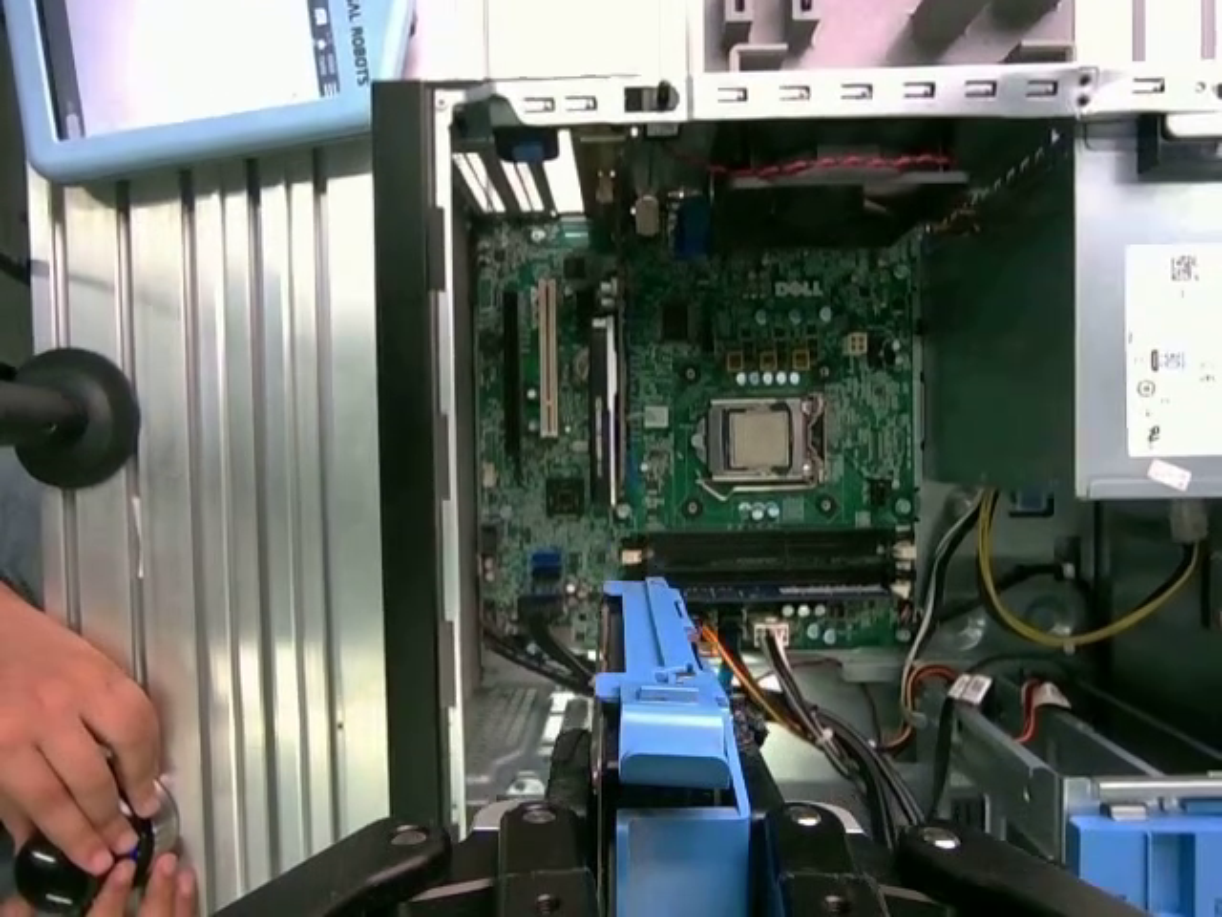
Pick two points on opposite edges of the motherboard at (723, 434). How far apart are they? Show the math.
True size ~ 24.6 cm
Edge pixels: (478, 434), (915, 434)
Size in pixels = 915 - 478 = 437 px
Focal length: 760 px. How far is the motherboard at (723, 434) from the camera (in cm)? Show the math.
Distance = focal length * true size / size in pixels = 760 * 24.6 / 437 = 42.8 cm
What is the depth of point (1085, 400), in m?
0.28
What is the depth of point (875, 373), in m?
0.42
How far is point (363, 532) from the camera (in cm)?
45.1
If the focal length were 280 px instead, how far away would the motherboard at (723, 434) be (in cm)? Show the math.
Distance = focal length * true size / size in pixels = 280 * 24.6 / 437 = 15.8 cm
